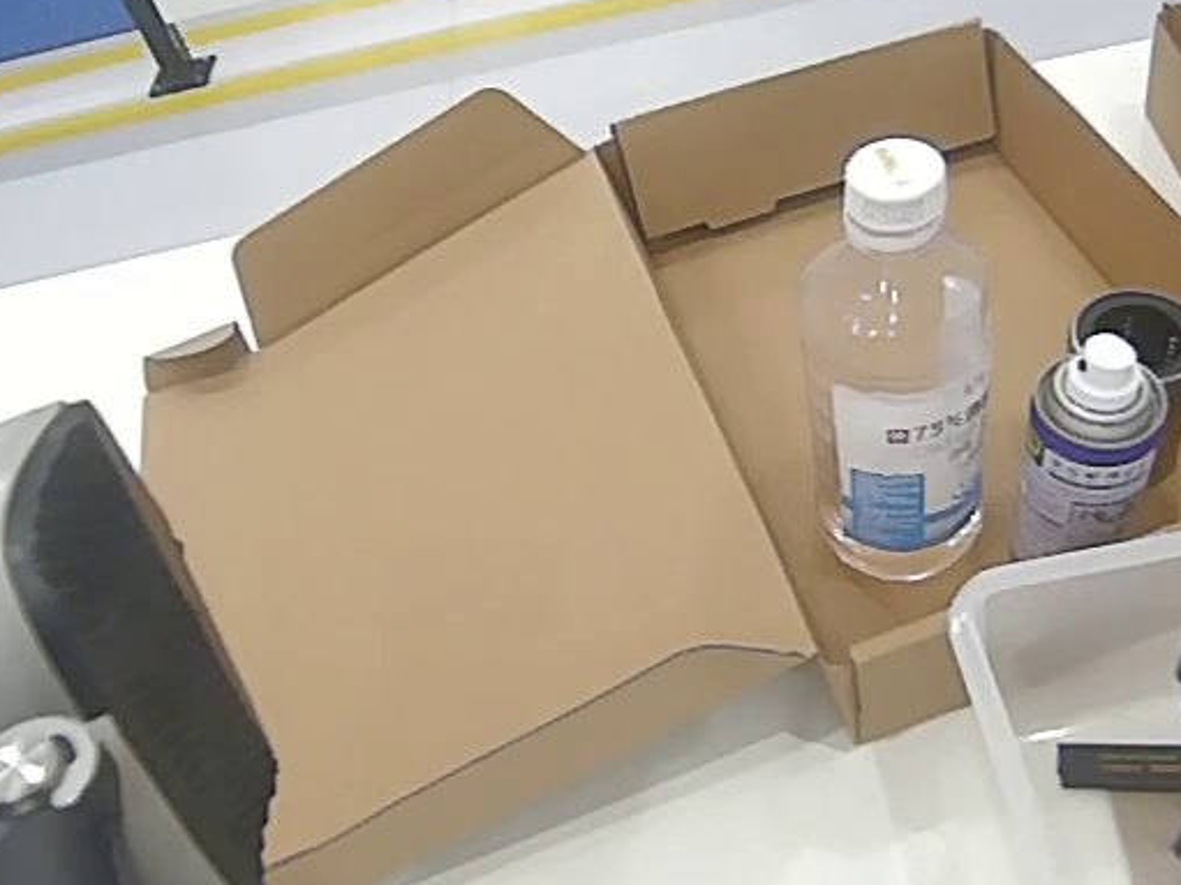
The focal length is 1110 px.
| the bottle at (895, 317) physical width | 60 millimetres |
